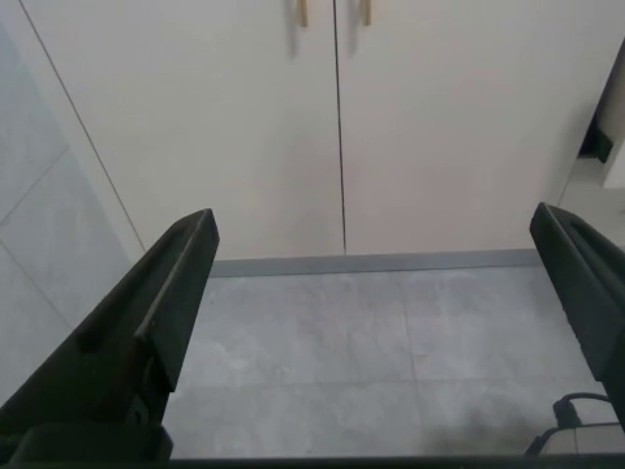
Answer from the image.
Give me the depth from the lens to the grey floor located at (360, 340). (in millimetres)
883
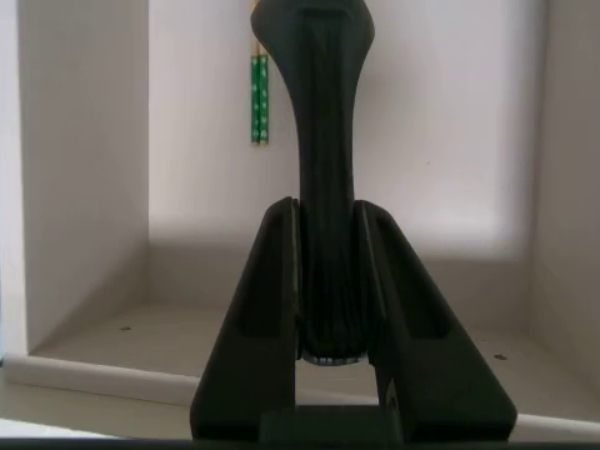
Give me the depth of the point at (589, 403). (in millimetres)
217
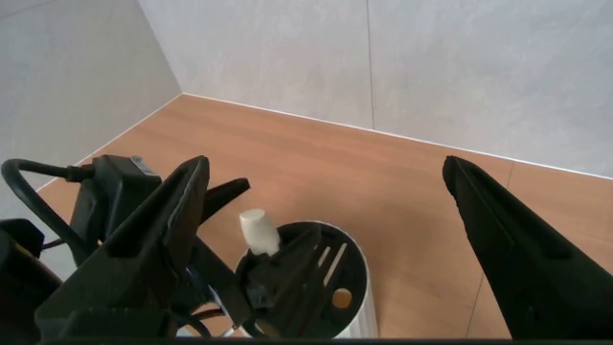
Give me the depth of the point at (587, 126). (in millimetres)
535
